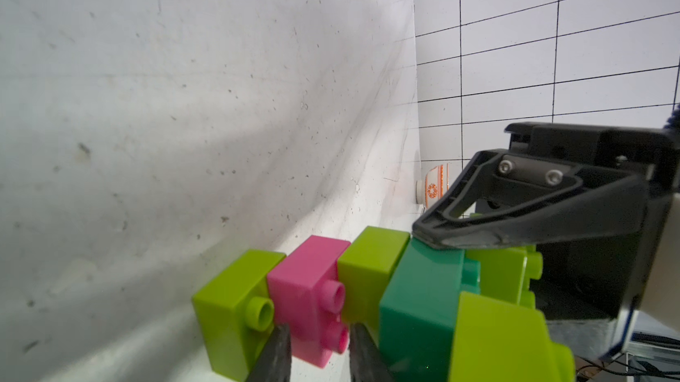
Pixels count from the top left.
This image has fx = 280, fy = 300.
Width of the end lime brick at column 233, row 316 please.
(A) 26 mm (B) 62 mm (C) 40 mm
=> (A) 26 mm
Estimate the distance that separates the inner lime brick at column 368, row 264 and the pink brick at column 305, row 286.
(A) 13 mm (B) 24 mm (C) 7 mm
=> (B) 24 mm
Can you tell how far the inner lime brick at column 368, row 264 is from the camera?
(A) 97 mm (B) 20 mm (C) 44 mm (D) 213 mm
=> (A) 97 mm
